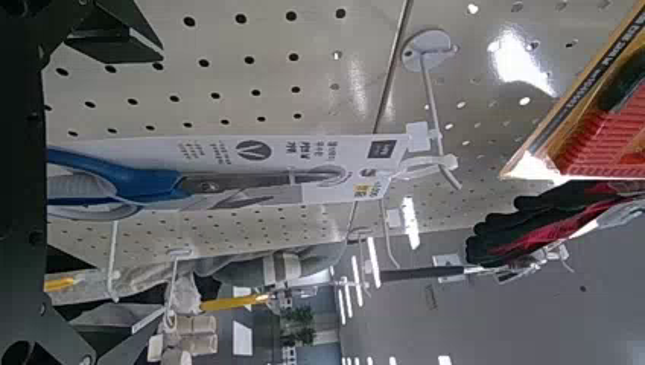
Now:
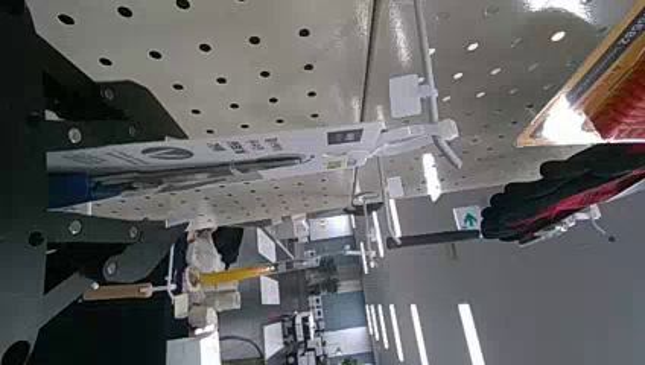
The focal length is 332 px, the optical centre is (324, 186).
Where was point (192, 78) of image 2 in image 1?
[238, 116]
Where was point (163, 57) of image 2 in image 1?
[221, 98]
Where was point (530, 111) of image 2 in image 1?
[504, 159]
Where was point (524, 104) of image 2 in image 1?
[500, 152]
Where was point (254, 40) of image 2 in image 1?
[295, 89]
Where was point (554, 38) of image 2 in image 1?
[521, 102]
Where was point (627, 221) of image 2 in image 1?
[594, 271]
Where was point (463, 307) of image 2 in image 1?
[443, 359]
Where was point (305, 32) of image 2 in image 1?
[335, 86]
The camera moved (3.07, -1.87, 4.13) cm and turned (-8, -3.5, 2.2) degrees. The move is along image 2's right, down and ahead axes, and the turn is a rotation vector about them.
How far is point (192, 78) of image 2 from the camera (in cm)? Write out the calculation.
Same point in image 1: (238, 116)
Lens distortion: small
With the camera's turn undone = (238, 116) rotated by (8, 3.5, -2.2) degrees = (253, 70)
Disparity in x = 253 - 192 = 61 px
Pixels from centre = 253 - 324 = -71 px
Depth = (focal length × move right - pixels from centre × move ahead) / disparity = (332 × 3.07 - (-71) × 4.13) / 61 = (1019.24 - (-293.23)) / 61 = 1312.47 / 61 = 21.5 cm
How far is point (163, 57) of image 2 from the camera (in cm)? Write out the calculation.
Same point in image 1: (221, 98)
Lens distortion: small
With the camera's turn undone = (221, 98) rotated by (8, 3.5, -2.2) degrees = (234, 52)
Disparity in x = 234 - 163 = 71 px
Pixels from centre = 234 - 324 = -90 px
Depth = (focal length × move right - pixels from centre × move ahead) / disparity = (332 × 3.07 - (-90) × 4.13) / 71 = (1019.24 - (-371.7)) / 71 = 1390.94 / 71 = 19.6 cm
